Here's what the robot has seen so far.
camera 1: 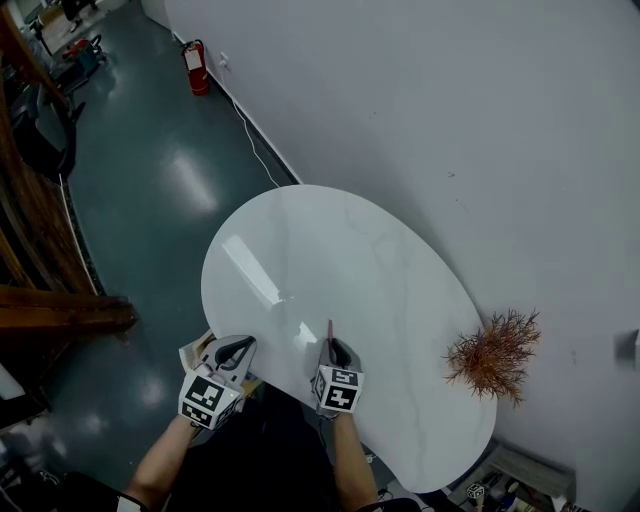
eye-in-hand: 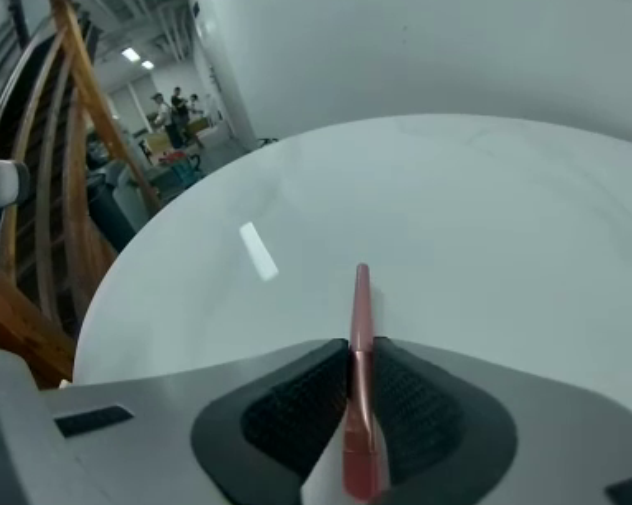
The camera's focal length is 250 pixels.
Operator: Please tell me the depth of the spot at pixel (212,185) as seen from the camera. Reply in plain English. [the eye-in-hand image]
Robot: The depth is 38.0 centimeters.
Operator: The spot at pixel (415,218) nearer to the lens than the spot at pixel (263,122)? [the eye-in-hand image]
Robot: Yep
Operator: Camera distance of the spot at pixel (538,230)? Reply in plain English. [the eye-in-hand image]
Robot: Maybe 13.9 centimeters.
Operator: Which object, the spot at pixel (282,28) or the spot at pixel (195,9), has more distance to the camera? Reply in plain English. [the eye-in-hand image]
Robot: The more distant is the spot at pixel (195,9).
